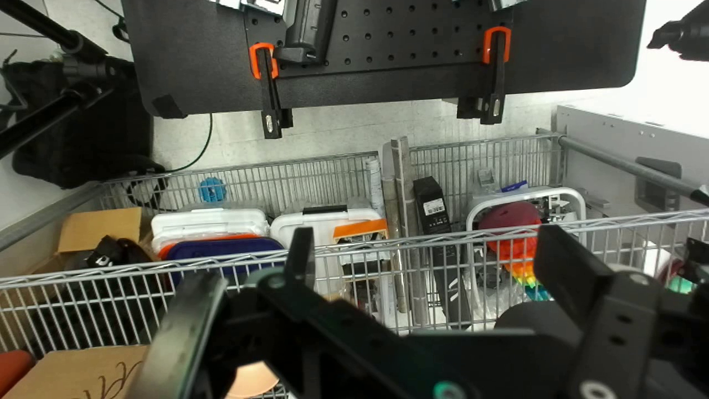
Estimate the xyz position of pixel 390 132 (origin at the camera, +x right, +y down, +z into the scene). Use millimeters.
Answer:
(114, -208, 1266)

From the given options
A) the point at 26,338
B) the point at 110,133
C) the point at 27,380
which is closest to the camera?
the point at 27,380

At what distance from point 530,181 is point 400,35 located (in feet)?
3.016

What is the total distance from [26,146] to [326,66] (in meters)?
0.778

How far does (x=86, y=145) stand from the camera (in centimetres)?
93.3

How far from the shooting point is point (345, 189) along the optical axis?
1.265 meters

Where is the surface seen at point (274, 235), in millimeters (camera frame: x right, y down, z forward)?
(-203, 91, 1040)

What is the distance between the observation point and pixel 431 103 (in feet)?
4.068

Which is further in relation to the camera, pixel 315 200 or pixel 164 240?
pixel 315 200

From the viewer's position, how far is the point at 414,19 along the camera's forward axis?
467 mm

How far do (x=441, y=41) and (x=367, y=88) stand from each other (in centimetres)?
10.1

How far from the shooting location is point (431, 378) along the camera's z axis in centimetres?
7.1

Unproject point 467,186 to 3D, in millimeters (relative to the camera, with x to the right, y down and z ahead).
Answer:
(339, -39, 1214)

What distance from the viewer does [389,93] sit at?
501 millimetres

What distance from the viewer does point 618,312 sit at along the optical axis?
0.090 meters

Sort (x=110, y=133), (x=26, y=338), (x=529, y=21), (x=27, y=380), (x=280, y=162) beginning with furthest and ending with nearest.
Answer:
(x=280, y=162)
(x=110, y=133)
(x=26, y=338)
(x=27, y=380)
(x=529, y=21)

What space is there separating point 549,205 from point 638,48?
2.096ft

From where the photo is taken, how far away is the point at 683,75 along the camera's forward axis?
1.067m

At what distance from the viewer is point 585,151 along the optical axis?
1015mm

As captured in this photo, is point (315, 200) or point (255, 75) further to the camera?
point (315, 200)

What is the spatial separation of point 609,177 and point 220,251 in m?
0.960

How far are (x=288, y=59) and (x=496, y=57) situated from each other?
23.6 cm

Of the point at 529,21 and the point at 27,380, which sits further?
the point at 27,380
